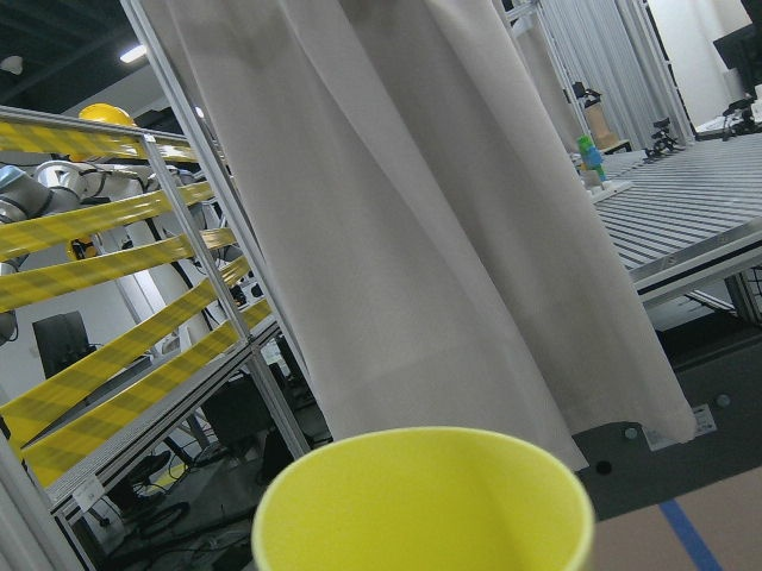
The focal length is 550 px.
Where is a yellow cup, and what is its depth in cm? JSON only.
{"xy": [441, 499], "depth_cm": 15.4}
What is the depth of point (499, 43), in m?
0.759
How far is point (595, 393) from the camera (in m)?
0.892
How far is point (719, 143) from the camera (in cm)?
167.0
